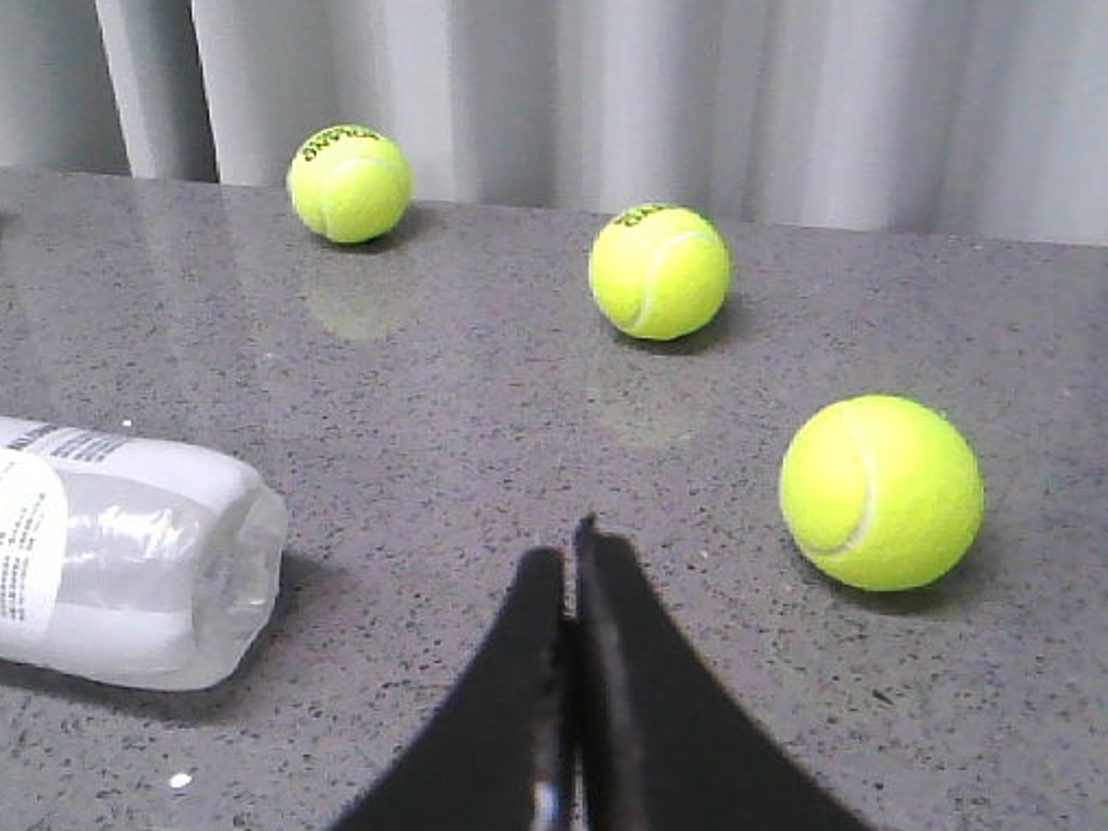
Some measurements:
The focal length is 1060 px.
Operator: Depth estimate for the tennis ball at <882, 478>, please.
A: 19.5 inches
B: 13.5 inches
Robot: B
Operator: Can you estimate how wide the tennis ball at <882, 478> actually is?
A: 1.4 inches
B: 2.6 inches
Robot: B
